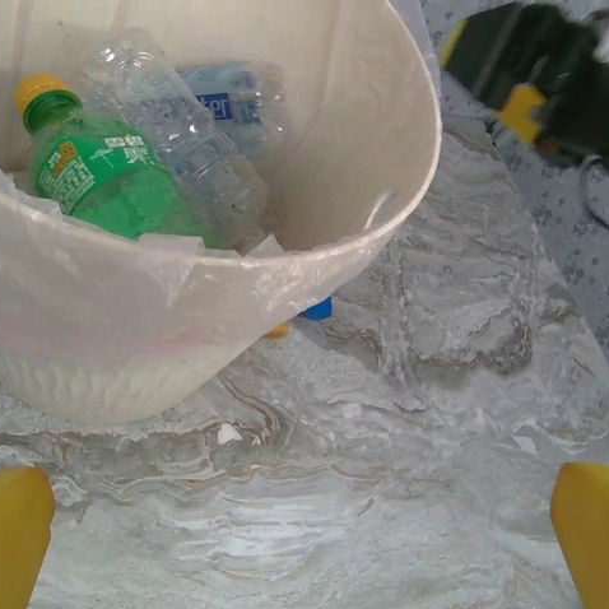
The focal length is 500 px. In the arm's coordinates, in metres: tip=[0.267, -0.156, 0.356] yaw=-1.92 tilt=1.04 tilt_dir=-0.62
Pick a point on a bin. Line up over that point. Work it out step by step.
Bin: at (98, 325)
Spot straight below the gripper: (106, 571)
Error right in the picture ~ -0.041 m
Error up in the picture ~ 0.058 m
Picture right, in the arm's axes = (cos(yaw), sin(yaw)) = (cos(-1.92), sin(-1.92)) = (-0.342, -0.940)
Picture up, in the arm's axes = (-sin(yaw), cos(yaw)) = (0.940, -0.342)
Move = error right * picture right + error up * picture up = -0.041 * (-0.342, -0.940) + 0.058 * (0.940, -0.342) = (0.069, 0.019) m
Target = tip + move = (0.267, -0.156) + (0.069, 0.019) = (0.336, -0.137) m
Distance to move = sqrt(0.069**2 + 0.019**2) = 0.072 m
Lined up to begin with (within 0.02 m)? 0.072 >= 0.02, so no
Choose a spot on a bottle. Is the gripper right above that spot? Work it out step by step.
Bottle: at (96, 164)
Spot straight below the gripper: (106, 571)
Error right in the picture ~ -0.058 m
Error up in the picture ~ 0.154 m
Picture right, in the arm's axes = (cos(yaw), sin(yaw)) = (cos(-1.92), sin(-1.92)) = (-0.342, -0.940)
Picture up, in the arm's axes = (-sin(yaw), cos(yaw)) = (0.940, -0.342)
Move = error right * picture right + error up * picture up = -0.058 * (-0.342, -0.940) + 0.154 * (0.940, -0.342) = (0.165, 0.002) m
Target = tip + move = (0.267, -0.156) + (0.165, 0.002) = (0.432, -0.154) m
Distance to move = sqrt(0.165**2 + 0.002**2) = 0.165 m
Lined up (within 0.02 m)? 0.165 >= 0.02, so no
